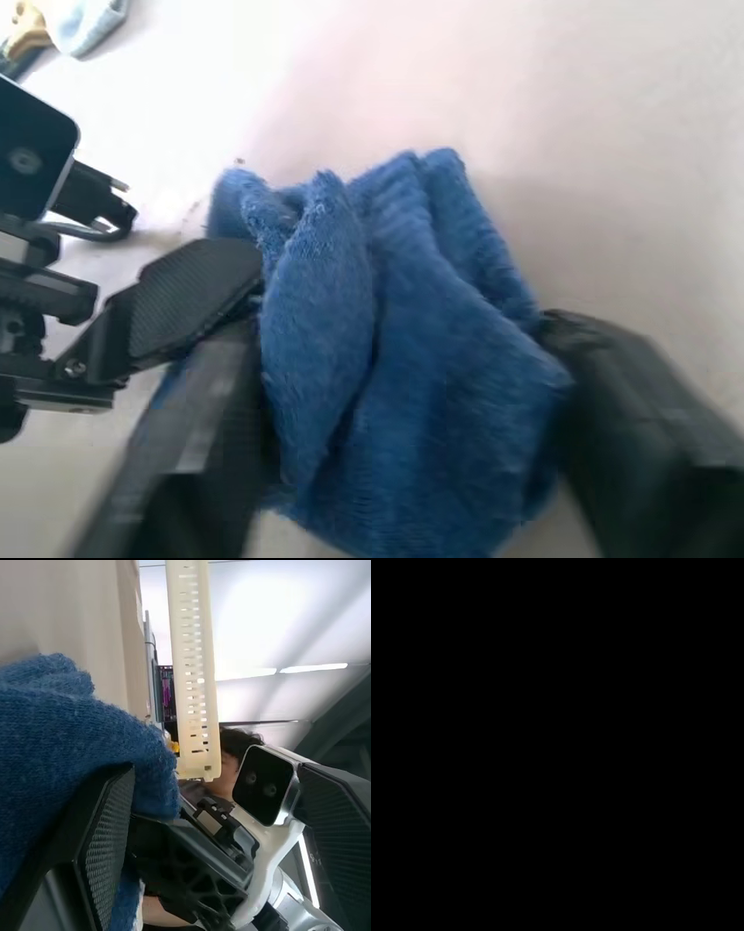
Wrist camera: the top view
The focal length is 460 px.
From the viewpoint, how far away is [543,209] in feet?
0.37

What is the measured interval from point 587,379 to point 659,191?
0.06m

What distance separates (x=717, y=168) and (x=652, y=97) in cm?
2.6

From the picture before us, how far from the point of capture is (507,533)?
73 millimetres

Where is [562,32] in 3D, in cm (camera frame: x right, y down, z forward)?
(5.9, -7.4, 13.4)

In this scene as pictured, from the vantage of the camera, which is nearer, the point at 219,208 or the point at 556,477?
the point at 556,477

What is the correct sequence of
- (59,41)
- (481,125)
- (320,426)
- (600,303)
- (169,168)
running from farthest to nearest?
(59,41), (169,168), (481,125), (600,303), (320,426)

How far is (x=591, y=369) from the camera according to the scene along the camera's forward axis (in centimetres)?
6.7

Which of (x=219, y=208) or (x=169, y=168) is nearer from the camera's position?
(x=219, y=208)

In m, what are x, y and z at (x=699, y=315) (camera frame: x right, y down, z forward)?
(0.065, 0.007, 0.088)

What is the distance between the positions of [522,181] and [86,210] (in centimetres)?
16.8

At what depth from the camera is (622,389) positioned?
6.3 centimetres

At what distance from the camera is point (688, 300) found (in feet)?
0.29

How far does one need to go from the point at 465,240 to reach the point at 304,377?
5.0 centimetres

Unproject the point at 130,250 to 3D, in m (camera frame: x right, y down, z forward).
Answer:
(-0.101, -0.013, 0.195)

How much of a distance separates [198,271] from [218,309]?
1.7cm

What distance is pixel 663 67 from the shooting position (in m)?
0.12

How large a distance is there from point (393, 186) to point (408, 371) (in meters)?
0.04

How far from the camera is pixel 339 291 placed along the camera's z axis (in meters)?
0.08

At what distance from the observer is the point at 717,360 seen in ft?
0.27

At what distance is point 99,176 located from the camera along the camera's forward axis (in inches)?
7.29

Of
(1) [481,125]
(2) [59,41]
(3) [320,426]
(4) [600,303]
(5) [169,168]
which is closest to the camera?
(3) [320,426]
